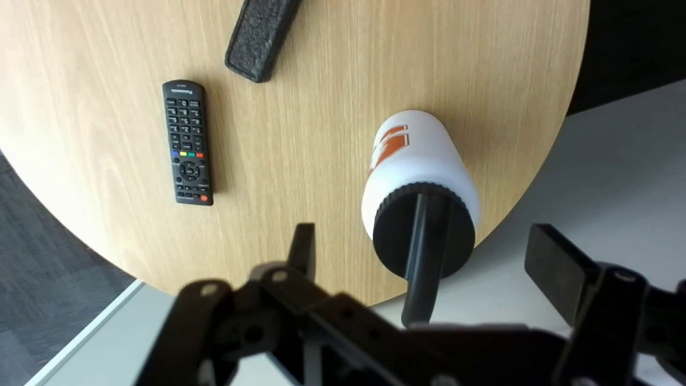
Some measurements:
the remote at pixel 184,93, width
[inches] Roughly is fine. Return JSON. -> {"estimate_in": 2}
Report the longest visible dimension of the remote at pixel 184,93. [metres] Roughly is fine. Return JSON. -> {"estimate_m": 0.15}
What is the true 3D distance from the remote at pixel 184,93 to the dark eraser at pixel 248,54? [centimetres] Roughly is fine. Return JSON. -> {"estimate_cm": 9}
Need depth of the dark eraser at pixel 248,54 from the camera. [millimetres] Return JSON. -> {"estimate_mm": 432}
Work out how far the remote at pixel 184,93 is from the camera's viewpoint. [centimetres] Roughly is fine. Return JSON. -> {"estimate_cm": 46}
